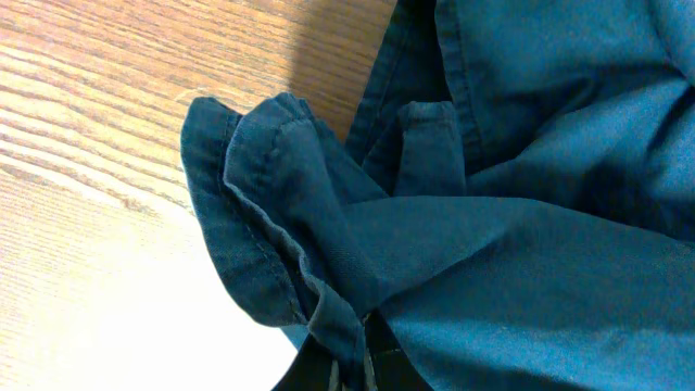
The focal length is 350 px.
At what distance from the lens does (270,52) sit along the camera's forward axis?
0.208 m

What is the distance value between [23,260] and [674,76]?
16.74 inches

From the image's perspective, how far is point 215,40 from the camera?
20.7 centimetres

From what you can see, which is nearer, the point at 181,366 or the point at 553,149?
the point at 553,149

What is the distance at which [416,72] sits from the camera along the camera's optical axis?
0.210 metres

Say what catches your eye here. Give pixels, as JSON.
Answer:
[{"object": "stitched hem", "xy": [272, 234]}]

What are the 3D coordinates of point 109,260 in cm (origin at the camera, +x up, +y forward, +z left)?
(-4.4, 24.1, 16.7)

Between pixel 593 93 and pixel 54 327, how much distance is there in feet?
1.287

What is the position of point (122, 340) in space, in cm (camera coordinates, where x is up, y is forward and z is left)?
(-10.6, 25.6, 16.8)

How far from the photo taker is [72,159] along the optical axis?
0.225 m

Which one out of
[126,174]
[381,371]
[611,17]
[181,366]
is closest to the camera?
[381,371]

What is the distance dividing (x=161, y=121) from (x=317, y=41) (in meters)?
0.109

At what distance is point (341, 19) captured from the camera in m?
0.203

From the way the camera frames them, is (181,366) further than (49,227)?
Yes

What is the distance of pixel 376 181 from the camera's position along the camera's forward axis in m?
0.216

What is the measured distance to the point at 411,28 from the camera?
0.670 ft

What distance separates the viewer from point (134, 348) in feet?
0.843

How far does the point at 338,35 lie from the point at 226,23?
0.066m
